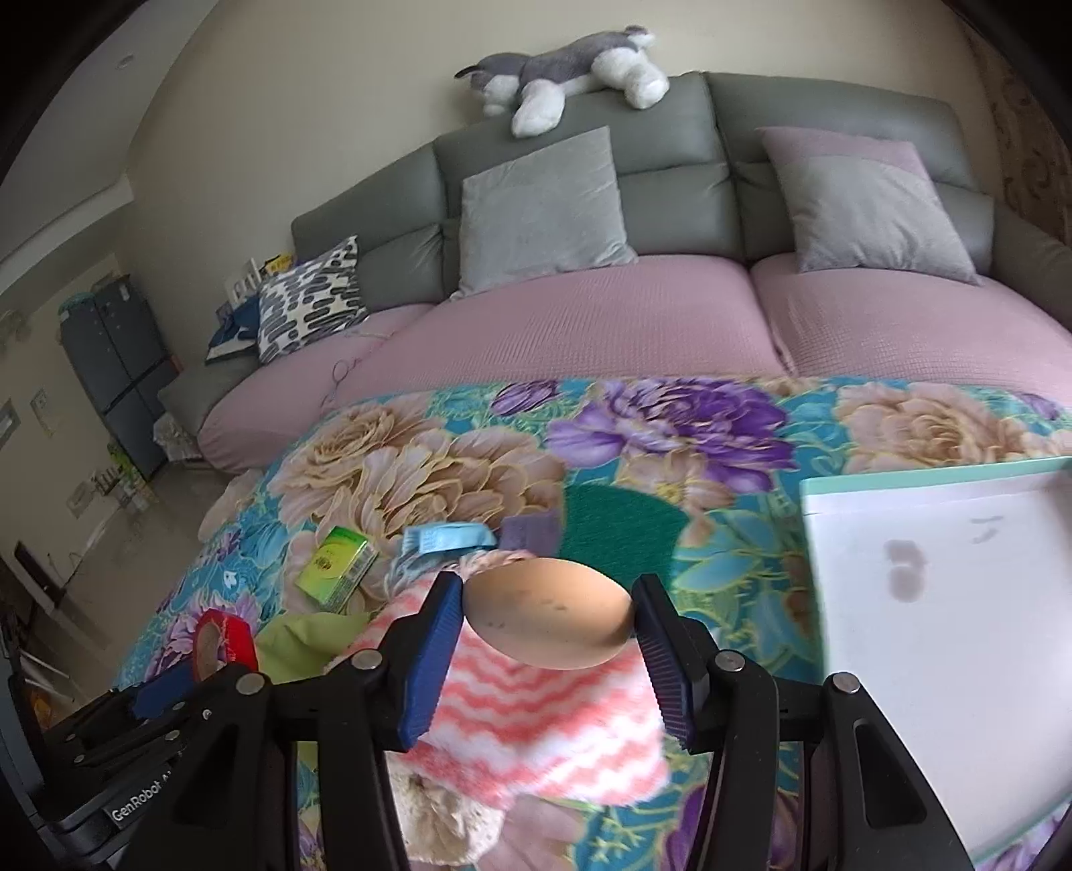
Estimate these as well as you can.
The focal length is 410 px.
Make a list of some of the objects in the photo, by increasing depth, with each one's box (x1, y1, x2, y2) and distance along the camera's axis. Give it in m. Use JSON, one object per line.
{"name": "pink striped towel", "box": [346, 576, 669, 809], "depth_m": 0.123}
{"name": "red tape roll", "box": [193, 609, 258, 681], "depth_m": 0.145}
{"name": "green cloth", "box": [255, 613, 369, 684], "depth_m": 0.199}
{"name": "blue face mask", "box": [384, 523, 496, 600], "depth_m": 0.208}
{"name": "green cloth", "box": [558, 484, 689, 590], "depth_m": 0.211}
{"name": "green yellow box", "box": [297, 527, 377, 613], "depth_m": 0.274}
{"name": "gray pillow", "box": [452, 127, 637, 298], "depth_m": 0.731}
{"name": "black white patterned pillow", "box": [258, 237, 368, 364], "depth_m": 1.018}

